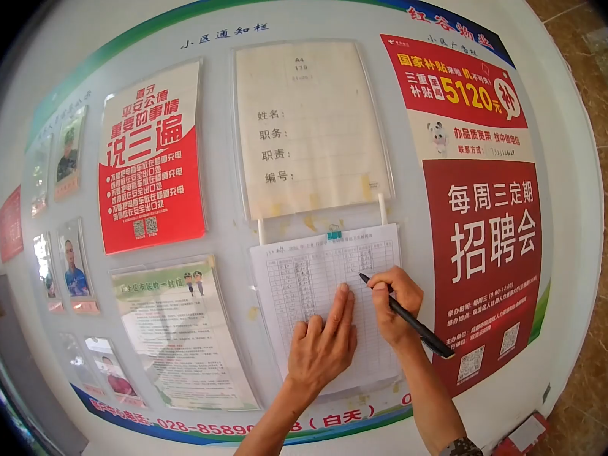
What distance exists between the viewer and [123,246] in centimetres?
29.2

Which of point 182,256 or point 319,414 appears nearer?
point 182,256

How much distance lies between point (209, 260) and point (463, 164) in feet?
1.479

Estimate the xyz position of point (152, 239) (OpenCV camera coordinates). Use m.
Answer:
(-0.230, 0.015, 0.299)

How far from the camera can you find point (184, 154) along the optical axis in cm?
29.6

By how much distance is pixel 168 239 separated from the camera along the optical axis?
30.1 cm

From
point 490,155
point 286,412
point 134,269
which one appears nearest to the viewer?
point 286,412

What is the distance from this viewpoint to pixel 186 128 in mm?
291

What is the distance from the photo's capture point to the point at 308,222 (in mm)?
323

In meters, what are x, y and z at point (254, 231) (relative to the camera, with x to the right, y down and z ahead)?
(-0.069, 0.005, 0.317)

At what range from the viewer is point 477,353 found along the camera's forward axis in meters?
0.354

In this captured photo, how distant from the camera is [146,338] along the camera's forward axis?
0.299m

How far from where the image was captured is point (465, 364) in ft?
1.158

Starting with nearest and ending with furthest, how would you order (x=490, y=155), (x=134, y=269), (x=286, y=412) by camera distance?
(x=286, y=412), (x=134, y=269), (x=490, y=155)

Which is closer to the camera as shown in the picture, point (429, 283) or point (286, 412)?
point (286, 412)

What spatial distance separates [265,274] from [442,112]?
406 millimetres

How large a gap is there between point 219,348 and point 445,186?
45.6 centimetres

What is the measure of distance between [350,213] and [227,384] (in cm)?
35.1

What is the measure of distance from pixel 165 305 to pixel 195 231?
132 mm

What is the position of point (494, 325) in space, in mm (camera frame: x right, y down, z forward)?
(423, 215, 354)

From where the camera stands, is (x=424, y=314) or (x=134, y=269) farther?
(x=424, y=314)

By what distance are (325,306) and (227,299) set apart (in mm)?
145

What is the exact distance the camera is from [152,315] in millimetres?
301
